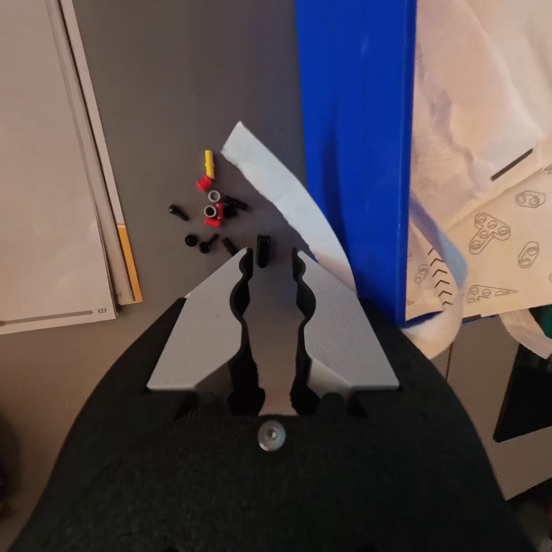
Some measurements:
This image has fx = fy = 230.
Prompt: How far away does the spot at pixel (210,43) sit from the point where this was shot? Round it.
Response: 14 cm

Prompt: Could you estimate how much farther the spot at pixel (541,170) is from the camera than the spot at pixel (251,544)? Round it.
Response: 8 cm

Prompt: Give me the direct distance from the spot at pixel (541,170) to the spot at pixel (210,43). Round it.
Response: 19 cm

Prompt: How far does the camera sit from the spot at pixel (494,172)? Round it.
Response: 10 cm

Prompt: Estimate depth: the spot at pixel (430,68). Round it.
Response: 10 cm

